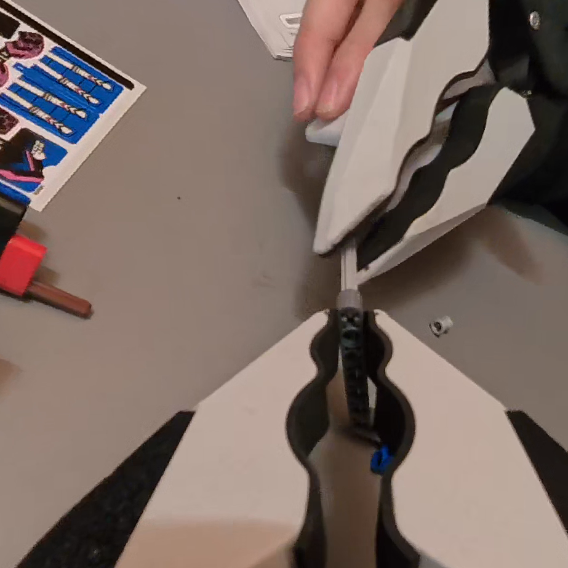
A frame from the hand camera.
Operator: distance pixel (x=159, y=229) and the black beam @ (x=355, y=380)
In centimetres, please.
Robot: ~8.9 cm
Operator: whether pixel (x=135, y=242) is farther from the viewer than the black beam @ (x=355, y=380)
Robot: yes
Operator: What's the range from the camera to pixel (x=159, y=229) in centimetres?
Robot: ~18.6 cm
